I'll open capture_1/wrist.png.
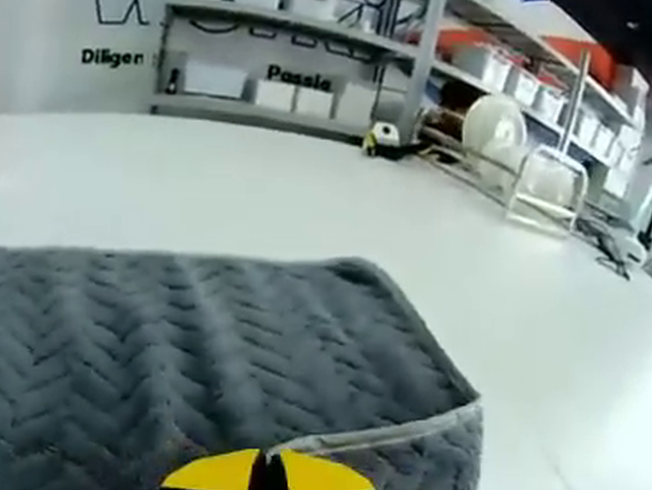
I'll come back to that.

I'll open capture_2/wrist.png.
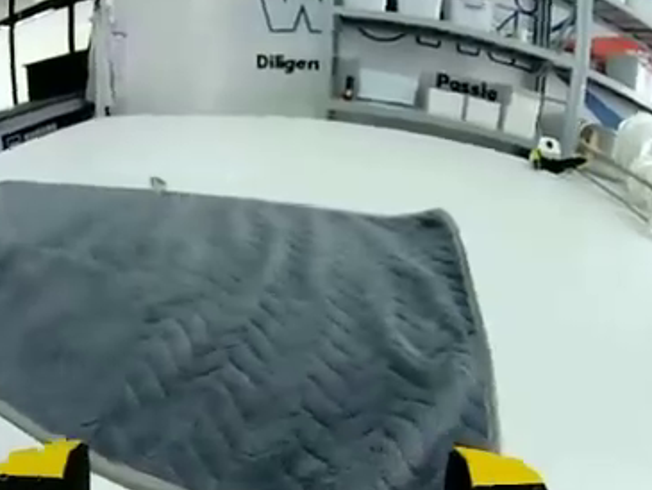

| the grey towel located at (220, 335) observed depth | 21.9 centimetres |
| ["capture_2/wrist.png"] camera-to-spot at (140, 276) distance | 26.5 centimetres |
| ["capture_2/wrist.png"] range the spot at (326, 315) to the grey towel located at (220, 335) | 7.1 centimetres |
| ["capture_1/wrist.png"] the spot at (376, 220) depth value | 46.5 centimetres |
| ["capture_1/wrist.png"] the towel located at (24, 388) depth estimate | 11.7 centimetres |
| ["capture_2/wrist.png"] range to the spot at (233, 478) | 13.7 centimetres |
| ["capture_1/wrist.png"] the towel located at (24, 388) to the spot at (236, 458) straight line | 11.0 centimetres |
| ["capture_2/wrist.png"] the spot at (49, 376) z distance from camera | 16.3 centimetres |
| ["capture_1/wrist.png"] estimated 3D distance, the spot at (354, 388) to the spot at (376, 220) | 30.0 centimetres |
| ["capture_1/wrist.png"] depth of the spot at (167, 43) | 208.9 centimetres |
